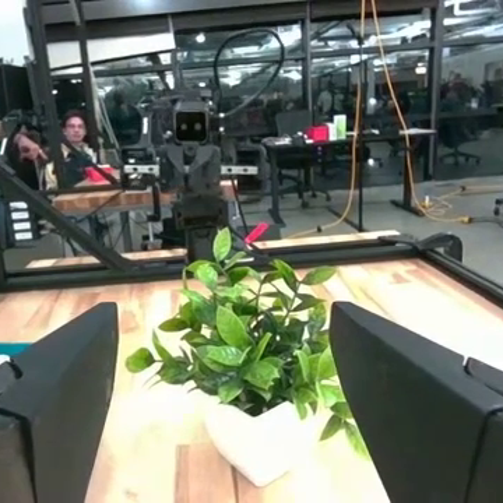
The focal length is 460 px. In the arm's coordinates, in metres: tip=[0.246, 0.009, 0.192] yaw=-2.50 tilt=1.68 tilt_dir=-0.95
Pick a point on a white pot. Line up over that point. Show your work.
White pot: at (257, 433)
Where the gripper would land: below the picture
Gap right in the picture: about 0.017 m
Gap up in the picture: about 0.176 m
Picture right, in the arm's axes = (cos(yaw), sin(yaw)) = (cos(-2.50), sin(-2.50)) = (-0.801, -0.598)
Picture up, in the arm's axes = (-sin(yaw), cos(yaw)) = (0.598, -0.801)
Move = gap right * picture right + gap up * picture up = 0.017 * (-0.801, -0.598) + 0.176 * (0.598, -0.801) = (0.092, -0.151) m
Goal = tip + move = (0.246, 0.009) + (0.092, -0.151) = (0.338, -0.142) m
Length of the move = sqrt(0.092^2 + (-0.151)^2) = 0.177 m
Lined up before the move (within 0.02 m)? 0.177 >= 0.02, so no
